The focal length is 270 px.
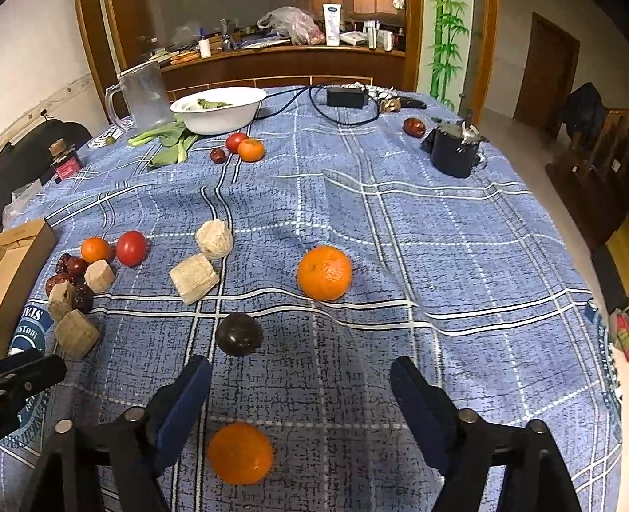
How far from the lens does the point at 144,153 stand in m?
0.366

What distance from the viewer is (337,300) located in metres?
0.184

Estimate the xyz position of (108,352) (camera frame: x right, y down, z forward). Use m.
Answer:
(-0.155, 0.068, 0.152)

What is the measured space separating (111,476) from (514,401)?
27.0cm

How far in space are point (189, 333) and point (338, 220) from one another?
0.143 meters

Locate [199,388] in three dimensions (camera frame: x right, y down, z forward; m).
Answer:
(-0.043, 0.049, 0.086)

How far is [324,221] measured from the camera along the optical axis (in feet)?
0.674

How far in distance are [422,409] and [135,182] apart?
1.207 ft

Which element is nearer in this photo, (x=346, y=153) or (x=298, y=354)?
(x=298, y=354)

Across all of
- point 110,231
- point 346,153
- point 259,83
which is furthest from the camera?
point 259,83

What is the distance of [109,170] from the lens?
34.6cm

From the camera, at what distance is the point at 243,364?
153 millimetres

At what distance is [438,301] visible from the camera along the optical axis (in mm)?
182

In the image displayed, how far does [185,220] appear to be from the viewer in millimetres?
243

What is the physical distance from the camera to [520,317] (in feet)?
0.547

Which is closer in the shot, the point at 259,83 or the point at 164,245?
the point at 164,245

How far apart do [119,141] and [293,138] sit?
0.402m

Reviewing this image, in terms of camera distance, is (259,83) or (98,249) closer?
(98,249)

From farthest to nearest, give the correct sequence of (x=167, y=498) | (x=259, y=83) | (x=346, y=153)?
(x=259, y=83)
(x=346, y=153)
(x=167, y=498)

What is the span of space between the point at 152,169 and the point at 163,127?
151mm

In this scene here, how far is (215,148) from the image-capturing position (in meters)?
0.317

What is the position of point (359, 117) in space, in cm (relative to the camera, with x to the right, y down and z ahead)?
(7.6, -23.2, 40.9)

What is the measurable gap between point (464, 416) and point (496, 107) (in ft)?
14.570
